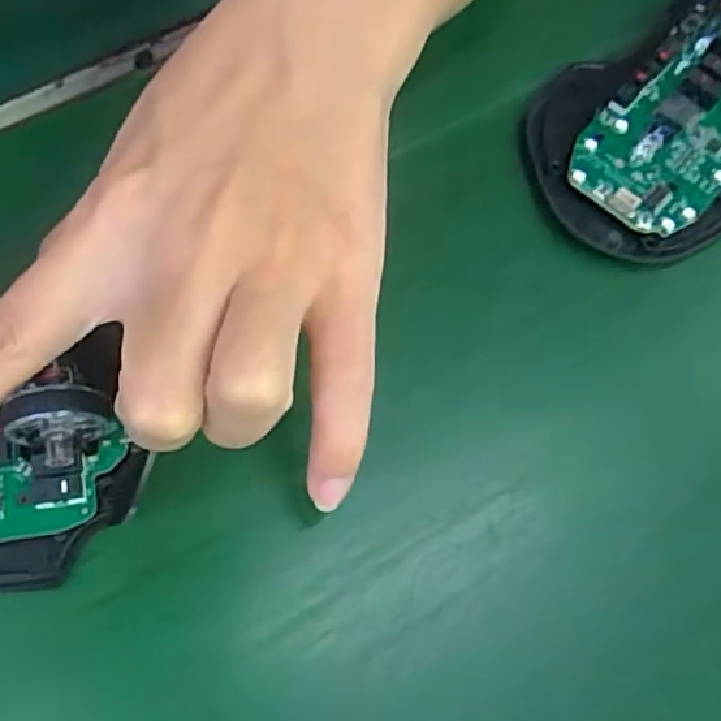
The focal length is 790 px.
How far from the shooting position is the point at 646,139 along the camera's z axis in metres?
0.278

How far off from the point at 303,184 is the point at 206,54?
0.043m

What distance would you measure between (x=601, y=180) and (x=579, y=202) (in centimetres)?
1.2

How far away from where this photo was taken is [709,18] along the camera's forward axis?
0.296m

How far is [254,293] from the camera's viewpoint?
0.174m

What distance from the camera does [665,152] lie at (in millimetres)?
278

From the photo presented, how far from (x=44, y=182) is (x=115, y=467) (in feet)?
0.386

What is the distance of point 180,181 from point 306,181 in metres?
0.030

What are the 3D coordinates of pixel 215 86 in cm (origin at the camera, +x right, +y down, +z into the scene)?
(-3.6, -6.6, 19.0)

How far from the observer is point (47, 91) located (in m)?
0.258

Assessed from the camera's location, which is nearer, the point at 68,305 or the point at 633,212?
the point at 68,305

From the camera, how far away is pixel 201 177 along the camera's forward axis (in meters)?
0.179

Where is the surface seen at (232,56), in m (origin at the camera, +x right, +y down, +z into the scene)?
(-0.032, -0.073, 0.193)

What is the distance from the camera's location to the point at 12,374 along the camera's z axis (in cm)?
18.2

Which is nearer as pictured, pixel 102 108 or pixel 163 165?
pixel 163 165

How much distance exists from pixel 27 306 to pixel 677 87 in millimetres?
229

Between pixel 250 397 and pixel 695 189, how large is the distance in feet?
0.593

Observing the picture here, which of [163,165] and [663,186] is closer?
[163,165]

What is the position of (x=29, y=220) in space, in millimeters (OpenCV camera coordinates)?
(-116, -49, 264)

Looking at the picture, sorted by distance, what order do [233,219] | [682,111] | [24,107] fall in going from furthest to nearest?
[682,111]
[24,107]
[233,219]

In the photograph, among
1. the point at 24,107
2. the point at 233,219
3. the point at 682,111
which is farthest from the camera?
the point at 682,111

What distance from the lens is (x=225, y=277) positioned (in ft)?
0.575

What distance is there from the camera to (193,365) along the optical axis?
169mm
